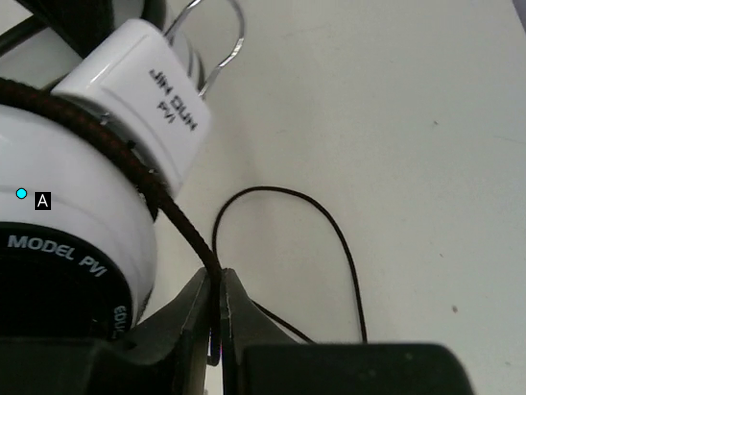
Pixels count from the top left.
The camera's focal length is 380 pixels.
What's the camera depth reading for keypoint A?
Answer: From the viewpoint of this photo, keypoint A is 7.6 centimetres away.
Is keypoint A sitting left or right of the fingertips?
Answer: To grasp keypoint A, the jaws have to slide left.
